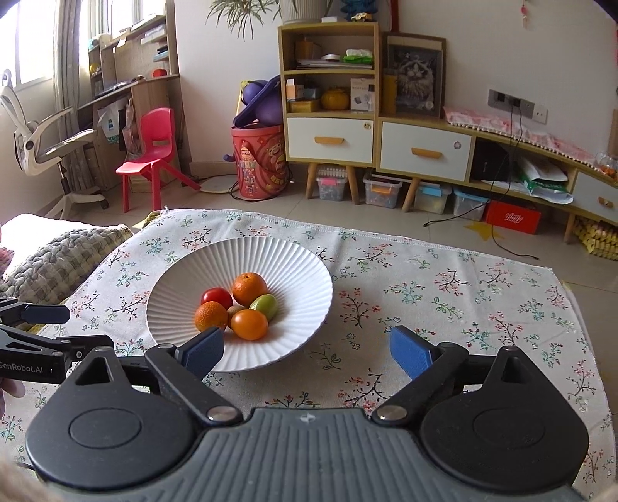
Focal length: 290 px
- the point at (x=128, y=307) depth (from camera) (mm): 334
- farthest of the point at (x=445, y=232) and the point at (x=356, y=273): point at (x=445, y=232)
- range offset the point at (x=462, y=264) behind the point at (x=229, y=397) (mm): 155
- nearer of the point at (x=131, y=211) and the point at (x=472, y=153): point at (x=472, y=153)
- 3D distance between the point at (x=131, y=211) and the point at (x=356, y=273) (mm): 1454
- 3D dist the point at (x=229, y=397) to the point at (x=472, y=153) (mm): 1137
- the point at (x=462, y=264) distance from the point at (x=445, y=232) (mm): 765
